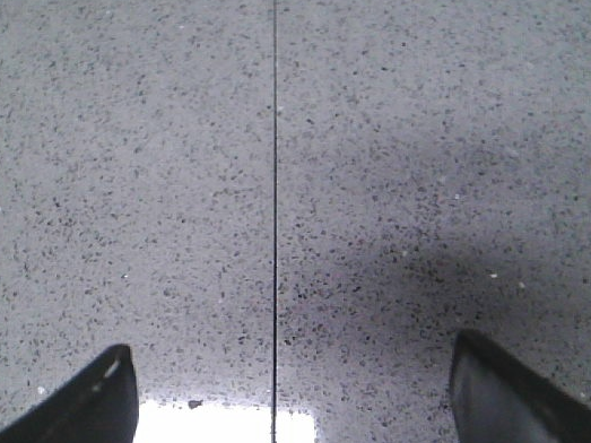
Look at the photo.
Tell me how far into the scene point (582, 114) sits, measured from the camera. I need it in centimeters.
It's about 29.6 cm away.

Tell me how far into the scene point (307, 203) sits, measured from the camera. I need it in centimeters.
It's about 29.6 cm away.

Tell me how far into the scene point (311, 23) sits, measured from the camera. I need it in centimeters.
It's about 31.4 cm away.

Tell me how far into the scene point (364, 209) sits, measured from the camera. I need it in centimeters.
It's about 29.3 cm away.

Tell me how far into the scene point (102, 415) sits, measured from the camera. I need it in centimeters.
It's about 9.4 cm away.

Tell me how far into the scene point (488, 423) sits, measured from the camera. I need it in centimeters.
It's about 9.8 cm away.

